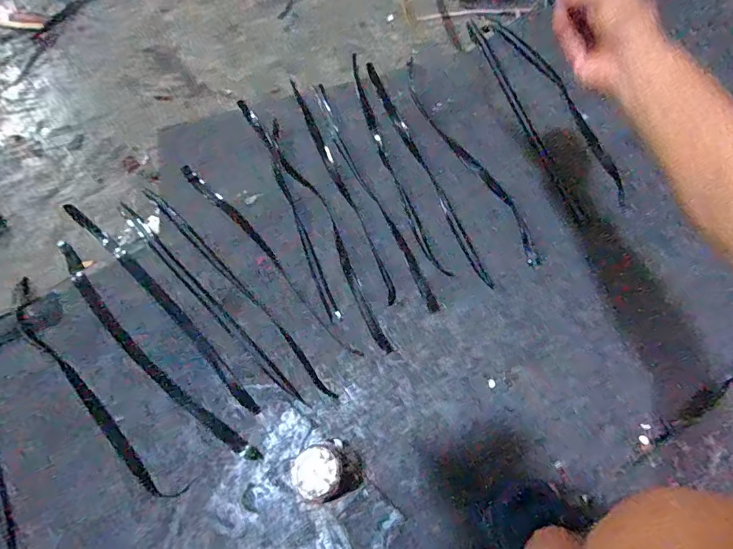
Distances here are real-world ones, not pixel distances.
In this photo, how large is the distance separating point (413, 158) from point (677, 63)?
0.413 meters

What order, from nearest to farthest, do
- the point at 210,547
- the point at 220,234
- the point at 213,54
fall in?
the point at 210,547
the point at 220,234
the point at 213,54

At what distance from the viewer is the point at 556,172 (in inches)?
26.59

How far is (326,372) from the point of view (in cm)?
61.2

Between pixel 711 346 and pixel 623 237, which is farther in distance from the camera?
pixel 623 237

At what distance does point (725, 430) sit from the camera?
0.533 meters

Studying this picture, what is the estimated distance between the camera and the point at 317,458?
1.387 feet

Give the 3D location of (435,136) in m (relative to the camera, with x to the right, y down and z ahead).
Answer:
(0.121, -0.240, 0.725)

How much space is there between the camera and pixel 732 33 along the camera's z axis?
75.5 cm

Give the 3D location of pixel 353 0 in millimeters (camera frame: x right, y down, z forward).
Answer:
(-27, -587, 900)

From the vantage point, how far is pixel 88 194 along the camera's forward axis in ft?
2.452

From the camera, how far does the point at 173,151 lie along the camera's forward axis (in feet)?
2.522

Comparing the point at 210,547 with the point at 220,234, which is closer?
the point at 210,547

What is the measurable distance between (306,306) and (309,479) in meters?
0.276

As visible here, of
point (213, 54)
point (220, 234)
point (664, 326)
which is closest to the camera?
point (664, 326)

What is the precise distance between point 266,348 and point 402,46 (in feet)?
2.059

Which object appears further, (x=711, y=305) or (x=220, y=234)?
(x=220, y=234)

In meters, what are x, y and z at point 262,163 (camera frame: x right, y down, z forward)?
(-0.178, -0.192, 0.730)

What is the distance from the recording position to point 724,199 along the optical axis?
304 mm

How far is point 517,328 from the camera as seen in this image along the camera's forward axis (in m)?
0.615

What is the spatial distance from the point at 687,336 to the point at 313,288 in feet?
1.762

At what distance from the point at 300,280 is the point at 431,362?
0.236 m

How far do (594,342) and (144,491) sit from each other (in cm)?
64.5
